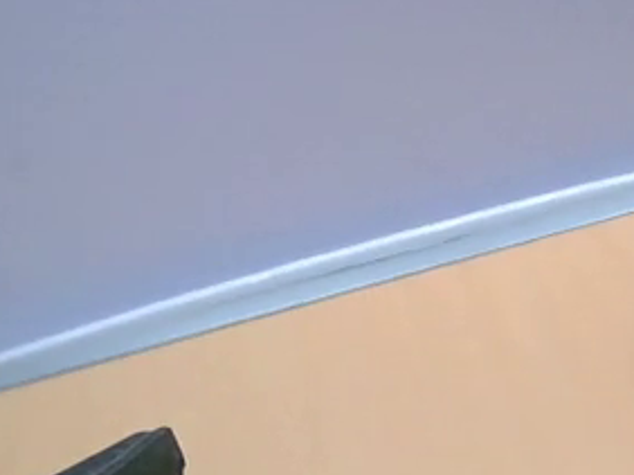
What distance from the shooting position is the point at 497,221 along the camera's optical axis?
2.001 feet

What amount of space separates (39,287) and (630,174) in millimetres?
412

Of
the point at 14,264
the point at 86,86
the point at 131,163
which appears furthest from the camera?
the point at 14,264

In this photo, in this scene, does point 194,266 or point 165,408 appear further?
point 194,266

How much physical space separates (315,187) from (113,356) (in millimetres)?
174

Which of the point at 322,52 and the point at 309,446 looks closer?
the point at 309,446

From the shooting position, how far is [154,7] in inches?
19.98

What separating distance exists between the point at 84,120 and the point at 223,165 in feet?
0.275

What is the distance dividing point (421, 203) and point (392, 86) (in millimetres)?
93

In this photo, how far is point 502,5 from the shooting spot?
1.731ft

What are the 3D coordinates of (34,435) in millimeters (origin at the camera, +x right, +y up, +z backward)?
(-172, -123, -562)

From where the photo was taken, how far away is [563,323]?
0.517m

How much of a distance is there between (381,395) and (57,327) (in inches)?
9.85

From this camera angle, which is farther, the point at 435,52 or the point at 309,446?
the point at 435,52

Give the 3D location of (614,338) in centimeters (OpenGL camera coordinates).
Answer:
(17.5, -5.9, -49.8)

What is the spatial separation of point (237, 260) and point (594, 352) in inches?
9.99

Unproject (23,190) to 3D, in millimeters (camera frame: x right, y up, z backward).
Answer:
(-174, 26, -568)

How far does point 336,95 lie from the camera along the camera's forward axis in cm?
55.2

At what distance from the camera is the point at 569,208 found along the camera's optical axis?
605 millimetres

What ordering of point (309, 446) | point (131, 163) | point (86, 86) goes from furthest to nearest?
point (131, 163), point (86, 86), point (309, 446)

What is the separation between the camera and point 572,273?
1.793 ft

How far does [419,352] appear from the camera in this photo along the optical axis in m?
0.530

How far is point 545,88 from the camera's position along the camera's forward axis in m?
0.565
